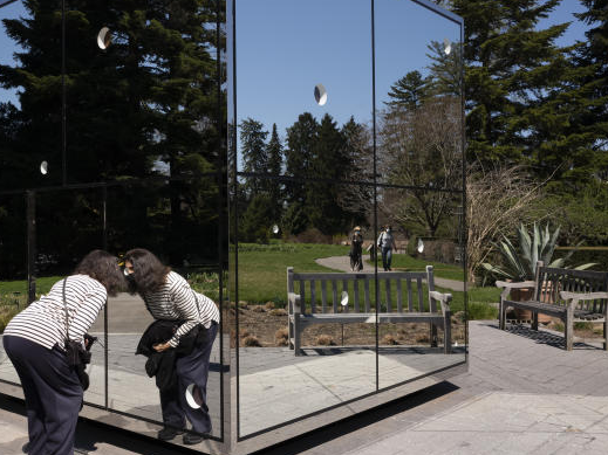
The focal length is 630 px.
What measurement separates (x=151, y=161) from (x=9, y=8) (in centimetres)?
237

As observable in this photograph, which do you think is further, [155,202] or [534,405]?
[534,405]

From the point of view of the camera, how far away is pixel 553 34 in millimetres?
29577

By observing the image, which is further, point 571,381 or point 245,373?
point 571,381

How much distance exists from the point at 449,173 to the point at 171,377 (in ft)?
12.1

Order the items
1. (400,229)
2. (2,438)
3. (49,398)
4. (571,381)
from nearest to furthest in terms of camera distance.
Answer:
(49,398) → (2,438) → (400,229) → (571,381)

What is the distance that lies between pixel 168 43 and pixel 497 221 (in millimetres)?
14673

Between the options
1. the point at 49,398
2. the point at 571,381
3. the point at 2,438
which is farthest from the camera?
the point at 571,381

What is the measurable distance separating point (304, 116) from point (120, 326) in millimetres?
2028

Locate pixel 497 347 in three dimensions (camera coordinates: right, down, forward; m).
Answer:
(2.54, 1.59, 8.93)

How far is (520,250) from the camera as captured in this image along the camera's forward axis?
12027mm

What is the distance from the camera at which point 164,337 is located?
13.8ft

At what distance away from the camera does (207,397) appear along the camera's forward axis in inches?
160

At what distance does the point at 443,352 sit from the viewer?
626 cm

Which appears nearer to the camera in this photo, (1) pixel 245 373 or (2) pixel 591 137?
(1) pixel 245 373

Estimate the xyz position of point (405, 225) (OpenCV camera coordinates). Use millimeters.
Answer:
(912, -30, 5937)

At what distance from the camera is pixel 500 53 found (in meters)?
29.8

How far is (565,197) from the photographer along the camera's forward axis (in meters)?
25.0

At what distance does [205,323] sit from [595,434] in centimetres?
320

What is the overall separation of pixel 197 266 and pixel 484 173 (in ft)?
69.1

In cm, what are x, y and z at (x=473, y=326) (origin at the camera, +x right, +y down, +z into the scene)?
(273, 161, 1088)

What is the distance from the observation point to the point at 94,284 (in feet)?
12.9

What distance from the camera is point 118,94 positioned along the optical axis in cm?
458
